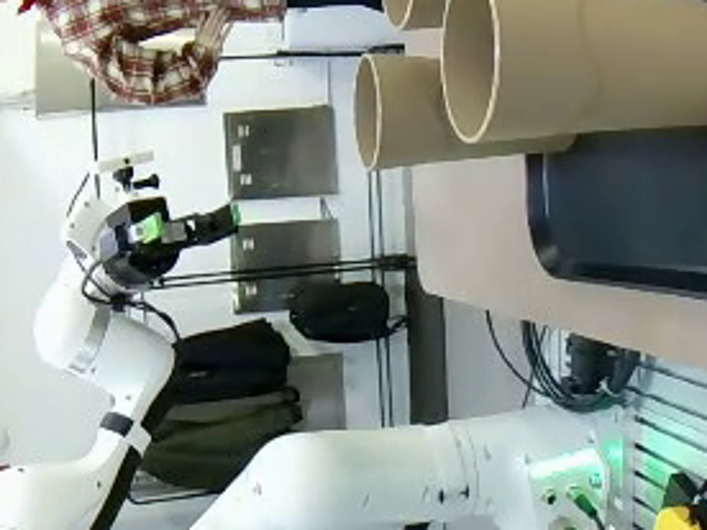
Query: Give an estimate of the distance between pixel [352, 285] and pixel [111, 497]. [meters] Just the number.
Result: 3.201
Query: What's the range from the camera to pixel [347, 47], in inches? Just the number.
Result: 166.1
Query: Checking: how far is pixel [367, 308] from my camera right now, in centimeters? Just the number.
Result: 417.9
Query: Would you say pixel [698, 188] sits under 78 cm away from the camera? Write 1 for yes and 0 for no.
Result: 1
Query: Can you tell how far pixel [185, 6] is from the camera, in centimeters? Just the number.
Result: 226.6
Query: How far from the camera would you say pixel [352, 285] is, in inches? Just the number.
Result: 165.6
